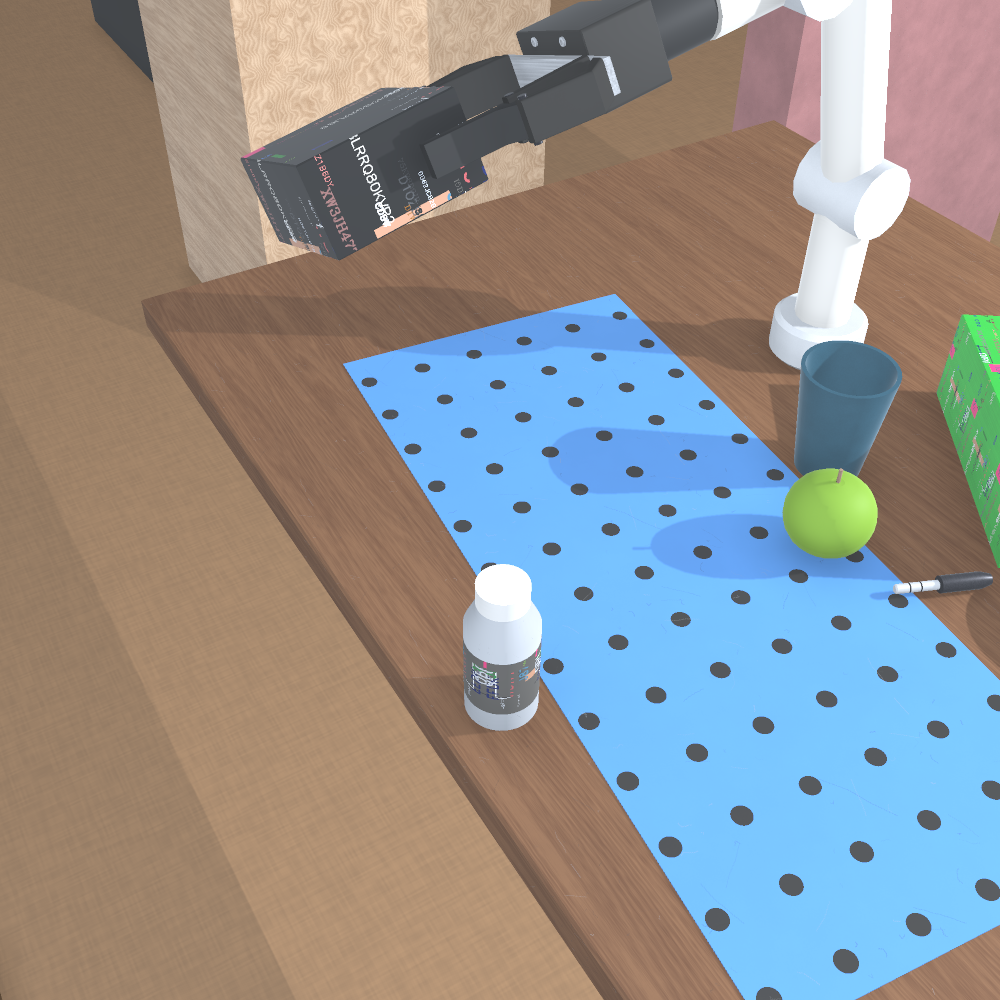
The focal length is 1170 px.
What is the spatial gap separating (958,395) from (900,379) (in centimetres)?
10.5

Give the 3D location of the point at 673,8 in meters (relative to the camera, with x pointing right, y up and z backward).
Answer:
(0.093, 0.263, -0.628)

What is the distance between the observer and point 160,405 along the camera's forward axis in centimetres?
219.8

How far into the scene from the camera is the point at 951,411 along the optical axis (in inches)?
34.34

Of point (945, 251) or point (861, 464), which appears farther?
point (945, 251)

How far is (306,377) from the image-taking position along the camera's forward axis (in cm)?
91.8

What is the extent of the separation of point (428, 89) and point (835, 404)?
0.347 meters

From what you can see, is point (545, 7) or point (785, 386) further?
point (545, 7)

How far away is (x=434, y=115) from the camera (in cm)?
57.2

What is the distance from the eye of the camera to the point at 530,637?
0.628 metres

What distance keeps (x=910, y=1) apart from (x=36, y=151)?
220.7cm

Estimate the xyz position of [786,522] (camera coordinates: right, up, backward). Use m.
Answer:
(0.186, -0.015, -0.762)

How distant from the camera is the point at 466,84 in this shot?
2.178 ft

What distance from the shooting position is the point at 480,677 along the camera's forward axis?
2.109 feet

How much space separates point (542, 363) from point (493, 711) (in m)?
0.358

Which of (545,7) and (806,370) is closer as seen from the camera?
(806,370)

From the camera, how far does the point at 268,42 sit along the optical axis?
1816 millimetres
